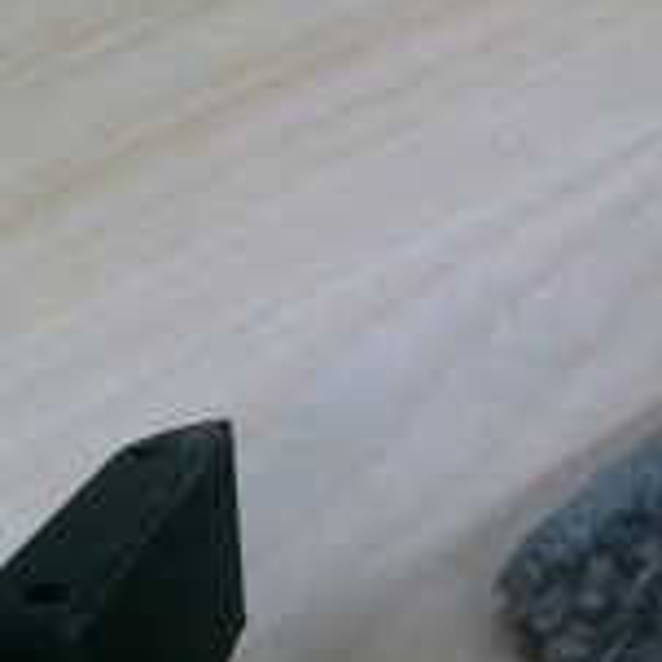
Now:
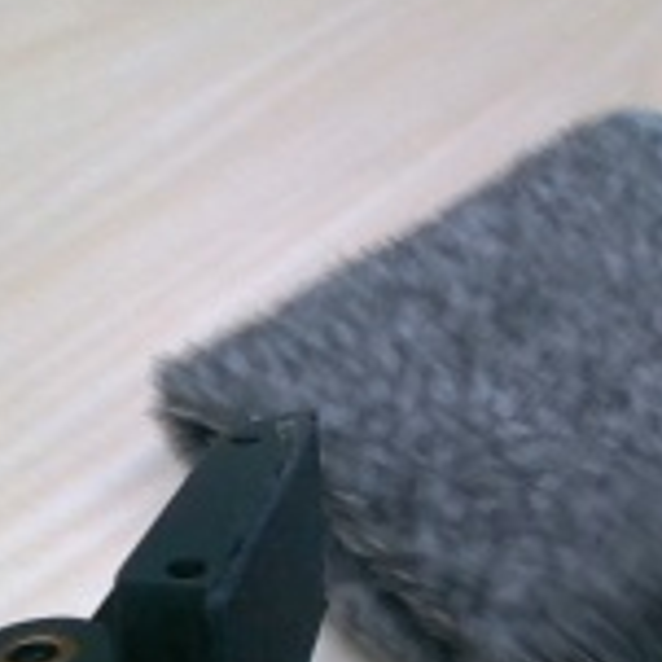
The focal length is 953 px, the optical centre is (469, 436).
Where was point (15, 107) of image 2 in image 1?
[571, 54]
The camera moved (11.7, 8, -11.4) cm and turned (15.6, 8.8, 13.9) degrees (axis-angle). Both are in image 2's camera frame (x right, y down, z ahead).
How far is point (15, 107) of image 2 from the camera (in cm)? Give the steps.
In image 1: (571, 54)
Lens distortion: small
Without the rotation = (571, 54) rotated by (-15.6, -8.8, -13.9) degrees = (365, 334)
Shift in x = 365 − 15 = 350 px
Pixels from centre = 365 − 469 = -104 px
Depth = (focal length × move right − pixels from centre × move ahead) / shift = (953 × 11.7 − (-104) × (-11.4)) / 350 = (11150.1 − 1185.6) / 350 = 9964.5 / 350 = 28.5 cm
